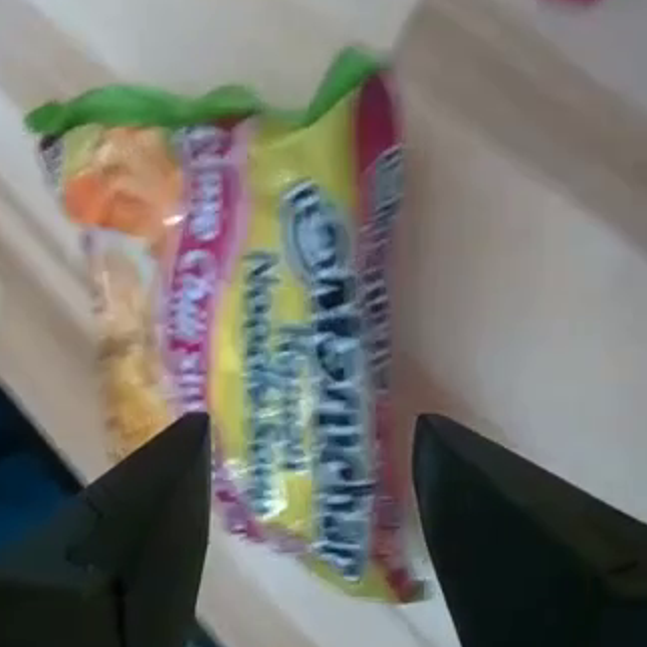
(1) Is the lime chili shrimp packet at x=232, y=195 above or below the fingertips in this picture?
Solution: Above.
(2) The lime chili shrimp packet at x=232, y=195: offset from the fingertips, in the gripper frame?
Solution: Left 1.5 cm, up 3.3 cm and forward 5.3 cm.
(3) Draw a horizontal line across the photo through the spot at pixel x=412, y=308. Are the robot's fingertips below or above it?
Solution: Below.
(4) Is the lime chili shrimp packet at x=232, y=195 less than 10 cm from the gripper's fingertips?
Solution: Yep.
